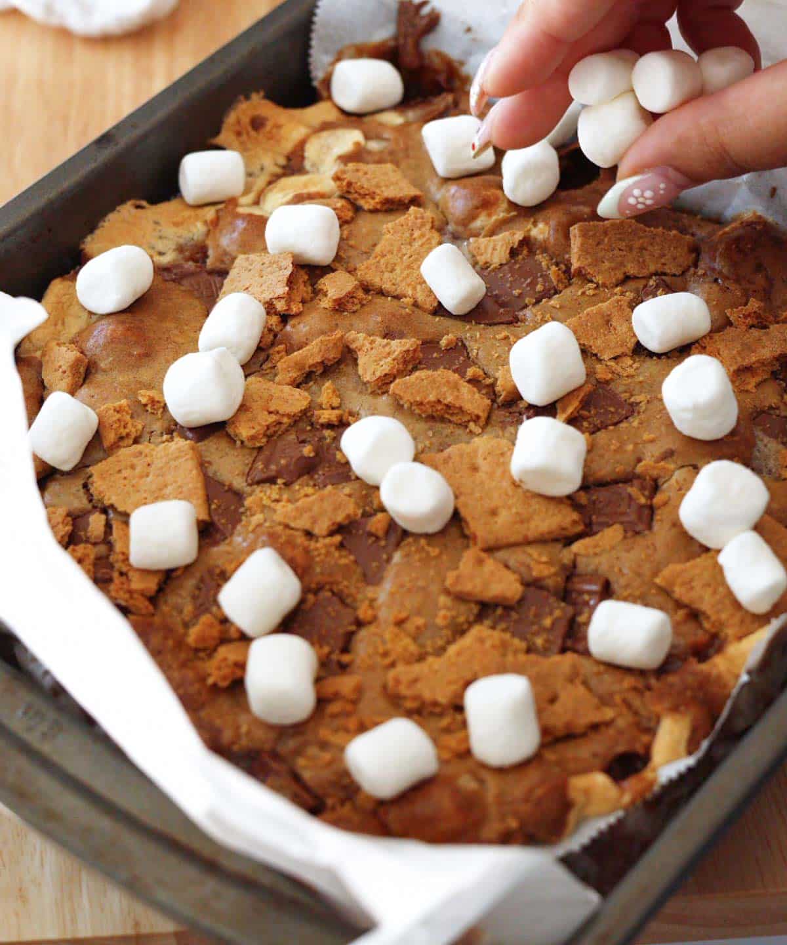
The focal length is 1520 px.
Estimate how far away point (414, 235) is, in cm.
29.0
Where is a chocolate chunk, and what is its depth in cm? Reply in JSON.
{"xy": [371, 547], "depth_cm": 25.1}
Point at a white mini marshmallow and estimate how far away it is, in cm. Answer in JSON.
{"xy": [391, 758], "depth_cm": 22.5}
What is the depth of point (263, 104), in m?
0.321
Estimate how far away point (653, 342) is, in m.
0.269
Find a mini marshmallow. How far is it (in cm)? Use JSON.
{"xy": [260, 592], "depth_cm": 23.9}
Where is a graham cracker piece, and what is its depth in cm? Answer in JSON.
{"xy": [501, 497], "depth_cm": 25.3}
